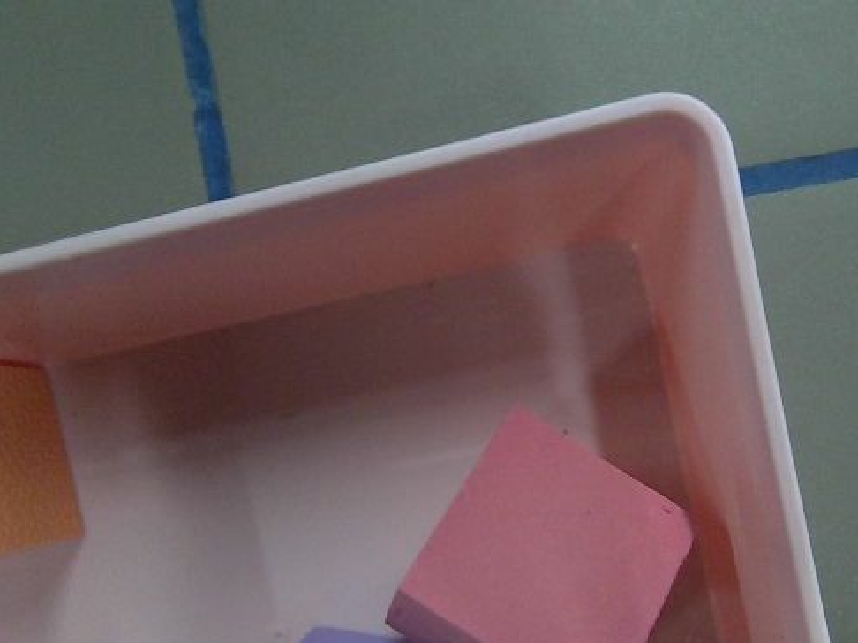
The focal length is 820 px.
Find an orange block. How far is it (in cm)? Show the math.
Position in the image: (7, 495)
Edge pixels: (11, 364), (11, 550)
Span in the image = 550 - 364 = 186 px
Real span ≈ 6.3 cm
Distance from the camera = focal length × real span / span in the image = 820 × 6.3 / 186 = 27.8 cm
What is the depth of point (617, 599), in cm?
21.7
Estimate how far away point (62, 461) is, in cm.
28.9
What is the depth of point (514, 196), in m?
0.215
